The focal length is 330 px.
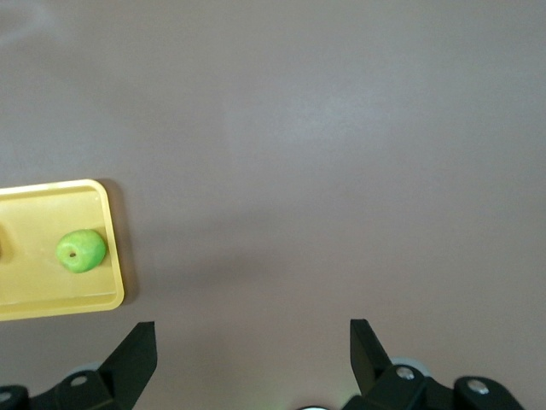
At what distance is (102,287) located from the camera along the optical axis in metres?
0.68

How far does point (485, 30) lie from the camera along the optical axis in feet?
1.97

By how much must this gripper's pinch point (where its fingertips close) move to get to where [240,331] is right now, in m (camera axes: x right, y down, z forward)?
(-0.062, 0.203, 0.526)

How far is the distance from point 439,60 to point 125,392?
2.287ft

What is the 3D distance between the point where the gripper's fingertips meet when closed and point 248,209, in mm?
495

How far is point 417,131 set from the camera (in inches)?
24.70

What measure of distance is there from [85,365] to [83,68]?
2.008ft

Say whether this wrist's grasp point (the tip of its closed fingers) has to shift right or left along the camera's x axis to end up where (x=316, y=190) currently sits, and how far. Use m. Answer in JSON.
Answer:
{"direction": "right", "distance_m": 0.091}

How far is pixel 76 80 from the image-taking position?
625mm

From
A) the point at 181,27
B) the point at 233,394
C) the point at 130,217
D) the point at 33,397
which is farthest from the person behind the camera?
the point at 233,394

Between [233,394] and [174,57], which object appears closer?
[174,57]

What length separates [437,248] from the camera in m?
0.66

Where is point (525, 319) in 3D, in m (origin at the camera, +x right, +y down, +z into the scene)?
(0.518, 0.234, 0.675)

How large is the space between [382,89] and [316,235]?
1.000ft

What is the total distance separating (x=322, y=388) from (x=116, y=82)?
2.458ft

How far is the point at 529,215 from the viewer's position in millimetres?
645

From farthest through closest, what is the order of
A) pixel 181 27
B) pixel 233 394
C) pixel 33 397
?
pixel 233 394, pixel 181 27, pixel 33 397

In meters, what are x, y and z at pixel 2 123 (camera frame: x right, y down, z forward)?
(-0.530, -0.162, 0.638)

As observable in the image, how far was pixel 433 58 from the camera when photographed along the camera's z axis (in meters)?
0.61

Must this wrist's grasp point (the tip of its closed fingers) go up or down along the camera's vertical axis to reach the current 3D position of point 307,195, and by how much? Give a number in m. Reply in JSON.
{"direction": "up", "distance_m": 0.082}

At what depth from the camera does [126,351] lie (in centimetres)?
12.2

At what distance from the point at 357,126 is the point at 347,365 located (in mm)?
492

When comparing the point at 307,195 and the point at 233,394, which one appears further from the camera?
the point at 233,394

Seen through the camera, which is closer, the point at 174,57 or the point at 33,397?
the point at 33,397

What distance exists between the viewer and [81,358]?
0.70m

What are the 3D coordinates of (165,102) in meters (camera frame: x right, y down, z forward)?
(-0.210, -0.198, 0.629)

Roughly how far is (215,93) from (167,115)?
0.10 m
